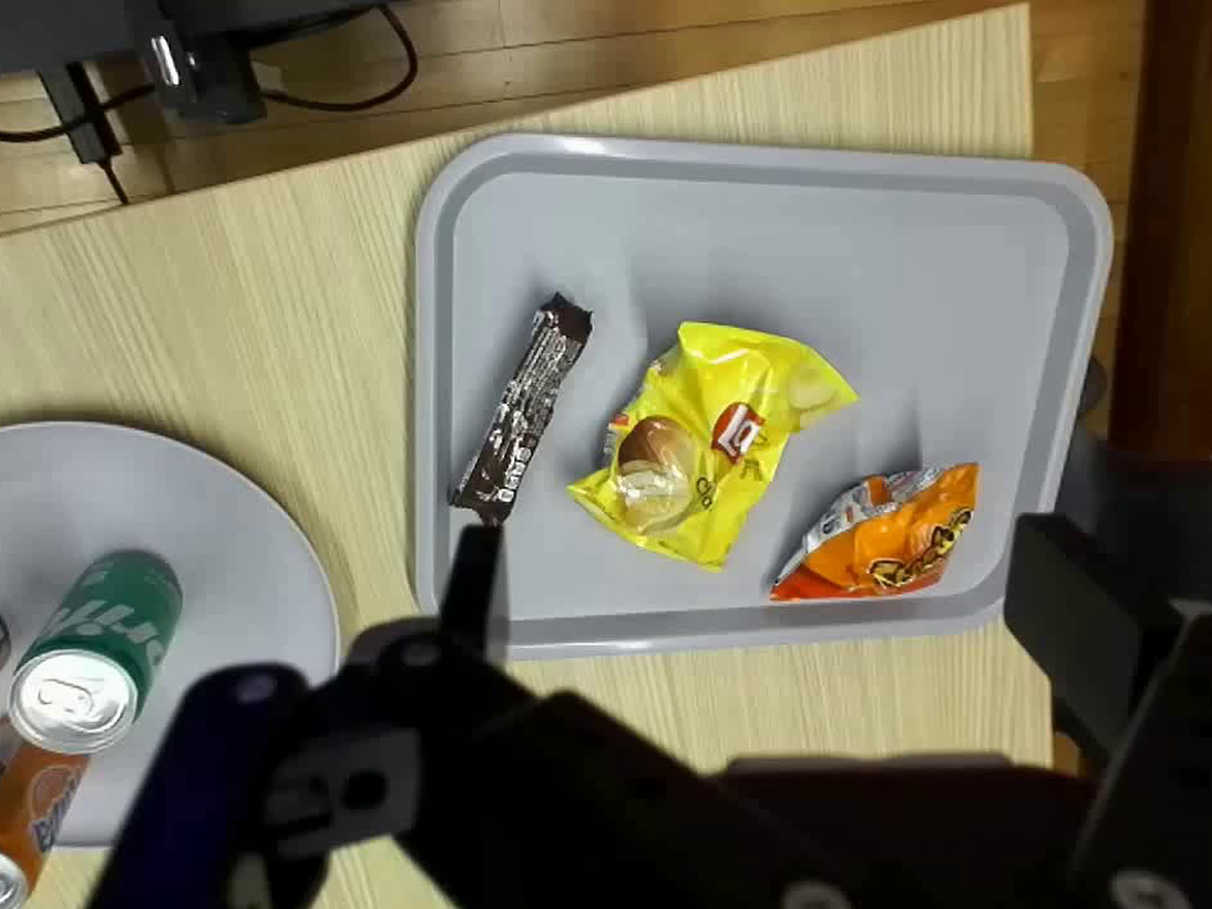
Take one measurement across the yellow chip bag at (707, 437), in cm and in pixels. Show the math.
True size: about 14.4 cm
Edges: (626, 540), (787, 338)
Size in pixels = sqrt((787 - 626)^2 + (540 - 338)^2) = 258 px
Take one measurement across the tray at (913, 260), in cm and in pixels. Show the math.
True size: about 30.2 cm
Edges: (748, 643), (767, 148)
Size in pixels = sqrt((767 - 748)^2 + (643 - 148)^2) = 495 px
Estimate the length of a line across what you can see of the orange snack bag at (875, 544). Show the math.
True size: about 7.2 cm
Edges: (868, 479), (881, 594)
Size in pixels = sqrt((881 - 868)^2 + (594 - 479)^2) = 116 px
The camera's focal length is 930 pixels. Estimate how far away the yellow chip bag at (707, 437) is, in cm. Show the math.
Depth = focal length * true size / size in pixels = 930 * 14.4 / 258 = 51.9 cm
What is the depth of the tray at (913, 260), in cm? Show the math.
Depth = focal length * true size / size in pixels = 930 * 30.2 / 495 = 56.7 cm
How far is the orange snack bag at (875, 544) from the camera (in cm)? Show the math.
Depth = focal length * true size / size in pixels = 930 * 7.2 / 116 = 57.7 cm
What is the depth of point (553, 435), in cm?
54.2
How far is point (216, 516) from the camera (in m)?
0.515
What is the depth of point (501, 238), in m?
0.499
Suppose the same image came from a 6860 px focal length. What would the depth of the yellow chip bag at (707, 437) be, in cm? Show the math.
Depth = focal length * true size / size in pixels = 6860 * 14.4 / 258 = 382.9 cm
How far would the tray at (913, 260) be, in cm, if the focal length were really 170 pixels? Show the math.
Depth = focal length * true size / size in pixels = 170 * 30.2 / 495 = 10.4 cm
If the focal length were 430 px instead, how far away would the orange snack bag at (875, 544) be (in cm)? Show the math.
Depth = focal length * true size / size in pixels = 430 * 7.2 / 116 = 26.7 cm
